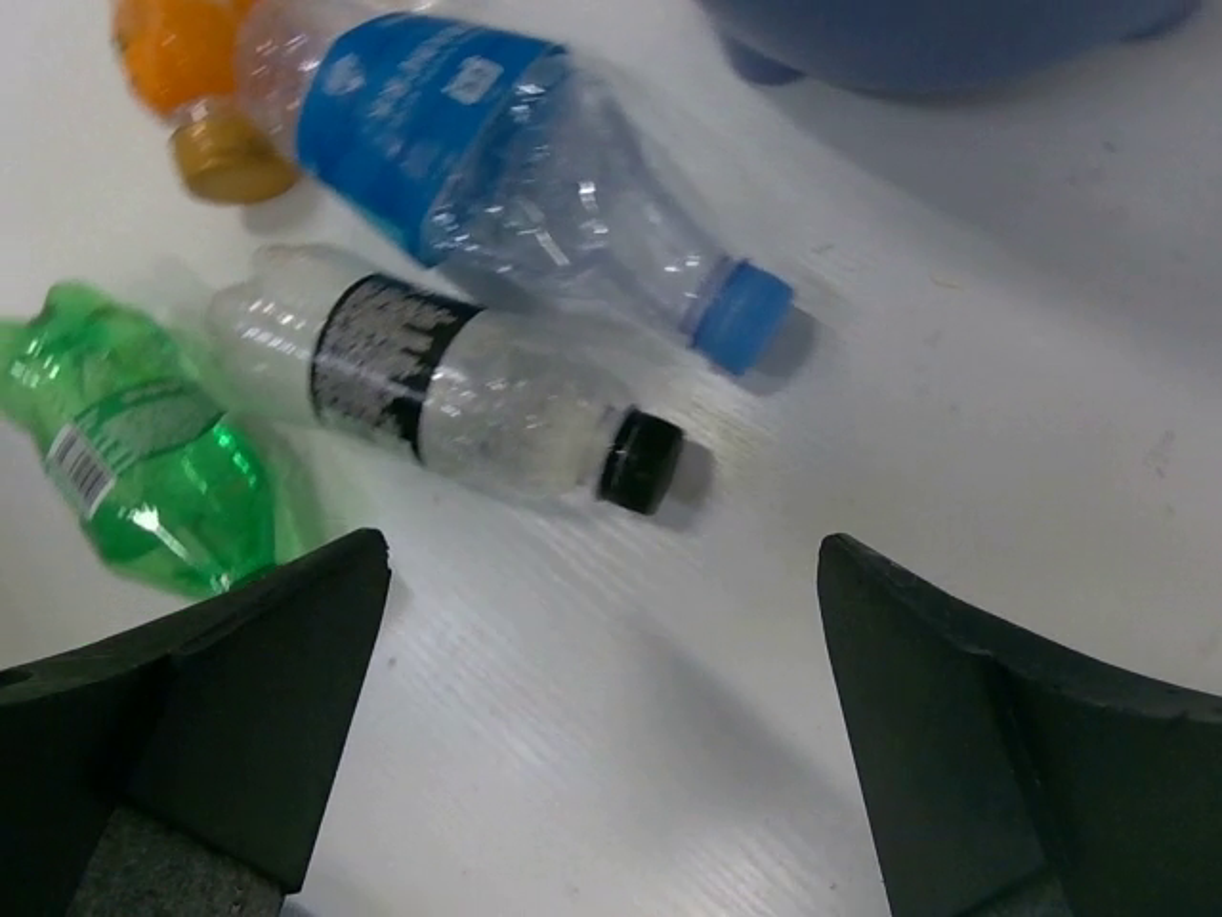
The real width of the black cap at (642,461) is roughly 2.1 cm.
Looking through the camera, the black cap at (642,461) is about 22.1 cm away.
